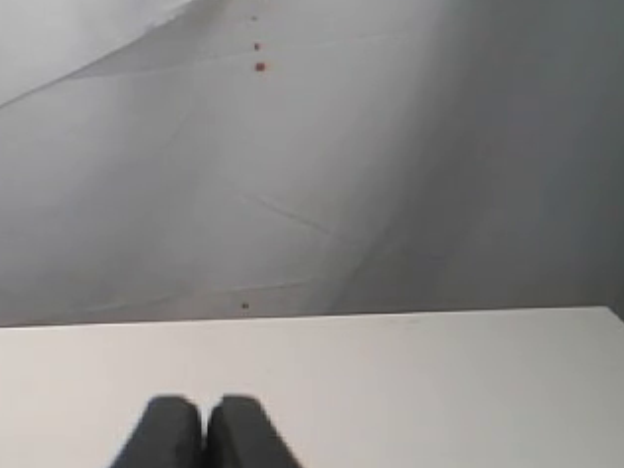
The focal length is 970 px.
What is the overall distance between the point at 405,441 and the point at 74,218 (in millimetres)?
473

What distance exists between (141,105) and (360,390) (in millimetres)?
399

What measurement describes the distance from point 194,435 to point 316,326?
61.2 cm

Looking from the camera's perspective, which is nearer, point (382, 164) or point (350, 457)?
point (350, 457)

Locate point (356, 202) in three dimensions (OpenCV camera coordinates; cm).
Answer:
(4.3, -3.1, 97.3)

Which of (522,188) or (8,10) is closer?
(8,10)

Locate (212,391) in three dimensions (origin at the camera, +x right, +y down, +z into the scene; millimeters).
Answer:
(-63, 100, 613)

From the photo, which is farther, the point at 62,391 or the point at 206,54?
the point at 206,54

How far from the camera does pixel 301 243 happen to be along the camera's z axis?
38.49 inches

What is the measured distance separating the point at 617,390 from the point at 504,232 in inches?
15.22

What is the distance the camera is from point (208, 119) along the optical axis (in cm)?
91.5

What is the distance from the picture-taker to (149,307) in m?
0.97

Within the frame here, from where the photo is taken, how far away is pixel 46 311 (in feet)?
3.13

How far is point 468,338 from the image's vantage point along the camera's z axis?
699 mm

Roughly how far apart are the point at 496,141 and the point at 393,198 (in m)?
0.11

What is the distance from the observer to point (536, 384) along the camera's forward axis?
0.64 meters

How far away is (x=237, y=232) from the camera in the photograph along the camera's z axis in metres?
0.96

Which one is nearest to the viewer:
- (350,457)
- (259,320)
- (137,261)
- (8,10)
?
(350,457)

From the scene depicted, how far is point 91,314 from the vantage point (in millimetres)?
966

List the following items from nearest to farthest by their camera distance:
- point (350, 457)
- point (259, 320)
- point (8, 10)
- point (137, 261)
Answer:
point (350, 457)
point (259, 320)
point (8, 10)
point (137, 261)

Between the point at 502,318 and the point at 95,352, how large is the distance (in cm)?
29.6

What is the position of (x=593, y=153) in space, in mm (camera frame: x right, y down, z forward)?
(271, -79, 997)

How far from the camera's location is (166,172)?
0.93m
